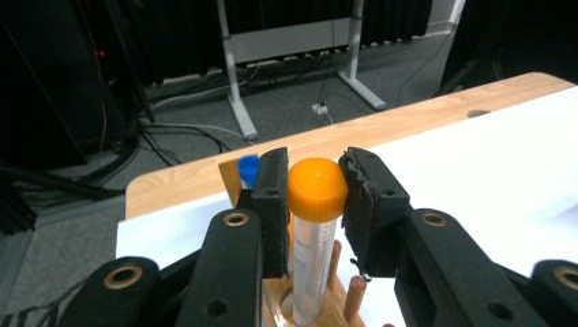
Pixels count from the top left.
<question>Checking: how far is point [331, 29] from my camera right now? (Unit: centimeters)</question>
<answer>168.6 cm</answer>
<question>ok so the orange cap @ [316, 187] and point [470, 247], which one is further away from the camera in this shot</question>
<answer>the orange cap @ [316, 187]</answer>
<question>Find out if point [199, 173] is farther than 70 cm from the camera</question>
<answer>no</answer>
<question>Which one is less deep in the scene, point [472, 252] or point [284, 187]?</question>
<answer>point [472, 252]</answer>
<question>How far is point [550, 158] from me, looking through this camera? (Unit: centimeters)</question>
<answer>37.3 cm</answer>
